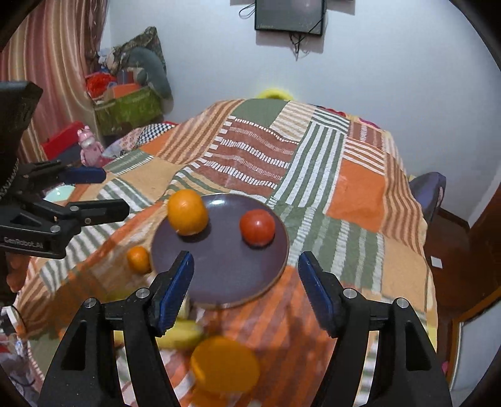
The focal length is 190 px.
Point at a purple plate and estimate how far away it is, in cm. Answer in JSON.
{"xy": [234, 273], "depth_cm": 23.8}
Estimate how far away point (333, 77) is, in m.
0.868
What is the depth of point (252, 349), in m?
0.163
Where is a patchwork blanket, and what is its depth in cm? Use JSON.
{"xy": [327, 170], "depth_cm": 37.3}
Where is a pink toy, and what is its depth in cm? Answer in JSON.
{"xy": [91, 154], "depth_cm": 70.2}
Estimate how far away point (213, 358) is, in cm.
12.3
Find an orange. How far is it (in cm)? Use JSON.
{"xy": [187, 211], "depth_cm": 24.6}
